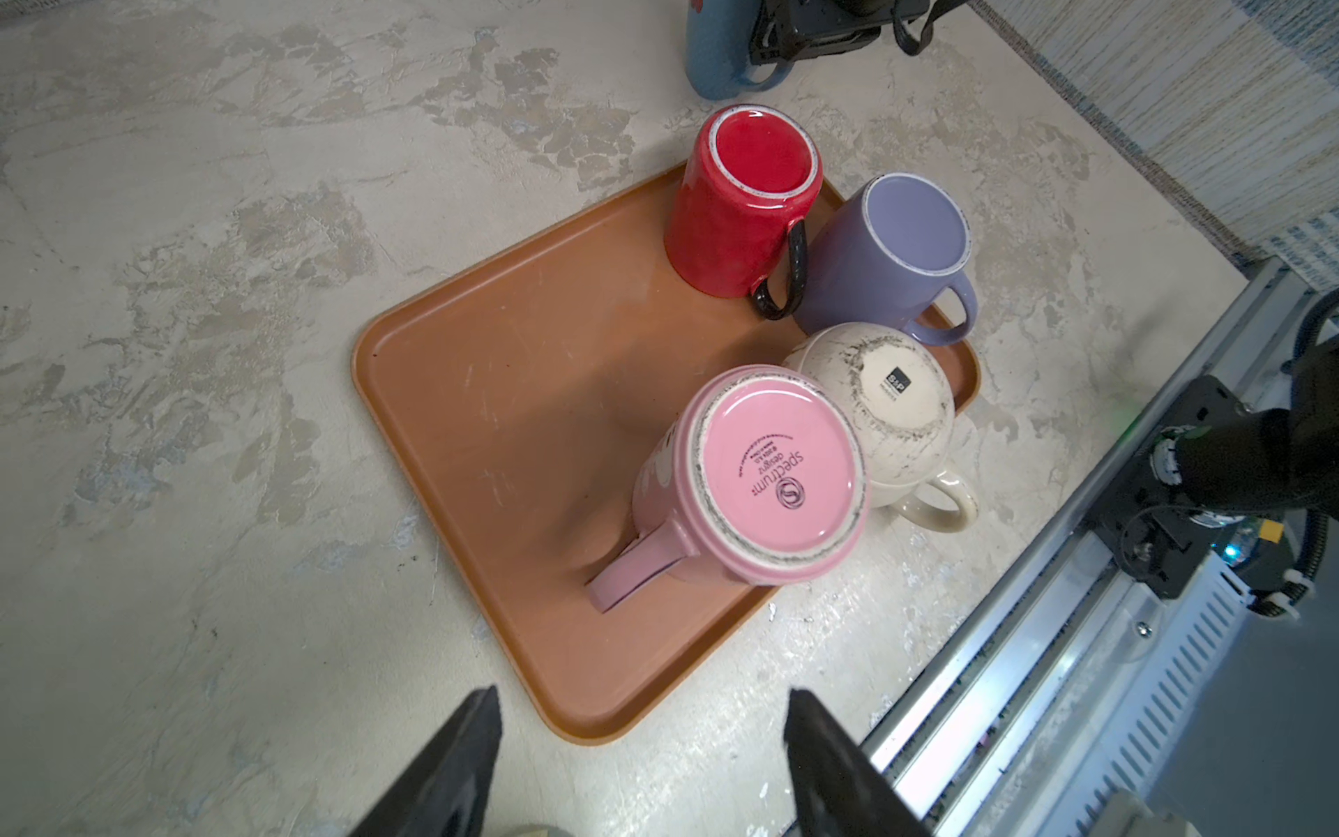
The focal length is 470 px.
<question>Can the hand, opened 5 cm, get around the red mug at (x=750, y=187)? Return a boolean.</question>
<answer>false</answer>
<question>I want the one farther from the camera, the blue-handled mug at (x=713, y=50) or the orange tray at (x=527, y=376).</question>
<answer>I think the blue-handled mug.</answer>
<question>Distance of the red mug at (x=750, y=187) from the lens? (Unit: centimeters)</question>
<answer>Maybe 29.1 cm.</answer>
